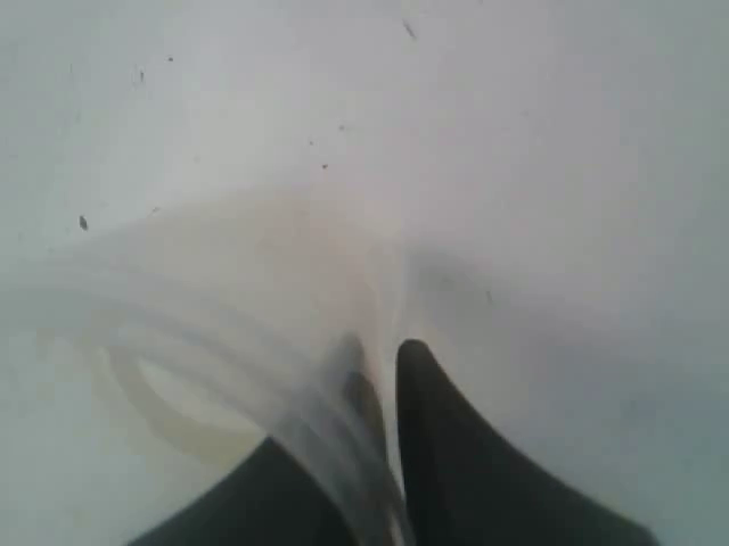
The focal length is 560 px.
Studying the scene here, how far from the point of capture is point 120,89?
0.761 ft

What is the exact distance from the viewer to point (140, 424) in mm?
246

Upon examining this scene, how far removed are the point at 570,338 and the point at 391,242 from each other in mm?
76

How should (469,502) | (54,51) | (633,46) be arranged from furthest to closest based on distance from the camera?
1. (54,51)
2. (633,46)
3. (469,502)

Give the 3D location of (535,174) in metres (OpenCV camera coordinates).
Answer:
(0.063, -0.027, 0.207)

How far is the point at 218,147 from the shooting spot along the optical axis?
0.227 meters

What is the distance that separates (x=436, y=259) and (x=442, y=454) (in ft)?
0.474

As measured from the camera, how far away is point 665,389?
209 mm

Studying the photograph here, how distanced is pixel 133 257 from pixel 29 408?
8.7 cm

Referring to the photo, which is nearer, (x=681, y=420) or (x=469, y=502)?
(x=469, y=502)

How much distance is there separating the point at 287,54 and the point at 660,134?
0.454 ft

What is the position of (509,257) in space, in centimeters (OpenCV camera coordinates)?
(5.5, 0.3, 21.3)

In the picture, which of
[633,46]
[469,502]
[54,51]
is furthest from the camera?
[54,51]

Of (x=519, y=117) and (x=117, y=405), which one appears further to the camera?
(x=117, y=405)

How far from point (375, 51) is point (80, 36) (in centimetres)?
12.3

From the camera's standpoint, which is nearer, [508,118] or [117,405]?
[508,118]

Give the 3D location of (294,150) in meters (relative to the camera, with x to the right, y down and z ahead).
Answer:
(-0.027, -0.039, 0.221)

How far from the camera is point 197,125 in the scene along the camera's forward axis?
22.7cm

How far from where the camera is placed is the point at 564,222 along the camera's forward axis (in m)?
0.207

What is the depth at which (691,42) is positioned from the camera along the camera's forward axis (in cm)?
19.1

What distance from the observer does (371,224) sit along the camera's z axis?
0.722 ft

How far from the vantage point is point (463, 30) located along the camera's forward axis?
8.05 inches

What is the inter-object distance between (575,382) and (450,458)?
15.7cm
